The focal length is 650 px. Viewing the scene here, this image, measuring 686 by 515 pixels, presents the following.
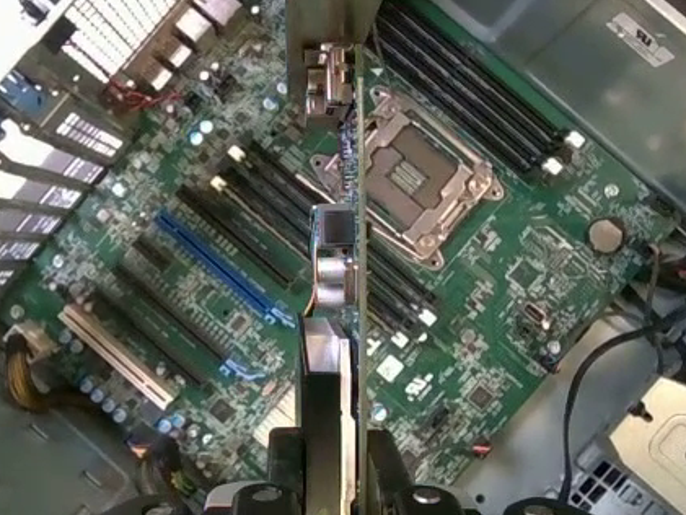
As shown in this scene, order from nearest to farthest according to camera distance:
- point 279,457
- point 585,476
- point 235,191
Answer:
point 279,457
point 235,191
point 585,476

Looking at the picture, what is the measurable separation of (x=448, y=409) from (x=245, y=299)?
138 mm

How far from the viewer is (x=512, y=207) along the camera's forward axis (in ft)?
1.305

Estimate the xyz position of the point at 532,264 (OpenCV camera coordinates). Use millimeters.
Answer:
(113, 4, 399)

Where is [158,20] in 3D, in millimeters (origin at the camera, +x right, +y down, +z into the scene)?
(-102, -132, 348)

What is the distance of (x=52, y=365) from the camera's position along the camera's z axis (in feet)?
1.261

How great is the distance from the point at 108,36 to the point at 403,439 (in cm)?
28.3

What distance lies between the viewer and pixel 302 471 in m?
0.144

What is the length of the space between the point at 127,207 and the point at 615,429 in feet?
0.964

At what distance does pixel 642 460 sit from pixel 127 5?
334 mm

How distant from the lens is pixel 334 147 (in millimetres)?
390

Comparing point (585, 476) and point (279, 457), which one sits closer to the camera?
point (279, 457)

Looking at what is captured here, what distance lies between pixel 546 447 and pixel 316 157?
228mm

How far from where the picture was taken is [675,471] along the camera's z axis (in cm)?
32.2

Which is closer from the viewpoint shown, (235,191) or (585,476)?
(235,191)

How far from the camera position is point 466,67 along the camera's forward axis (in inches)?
15.52

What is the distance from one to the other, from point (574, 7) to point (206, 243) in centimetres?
23.3

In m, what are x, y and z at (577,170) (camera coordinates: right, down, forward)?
(0.140, -0.053, 0.400)

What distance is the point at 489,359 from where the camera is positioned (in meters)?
0.399

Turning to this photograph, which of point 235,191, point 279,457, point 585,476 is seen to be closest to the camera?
point 279,457

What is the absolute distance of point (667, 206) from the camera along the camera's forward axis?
0.398 meters

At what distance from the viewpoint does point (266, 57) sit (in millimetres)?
390

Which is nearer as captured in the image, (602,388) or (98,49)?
(98,49)
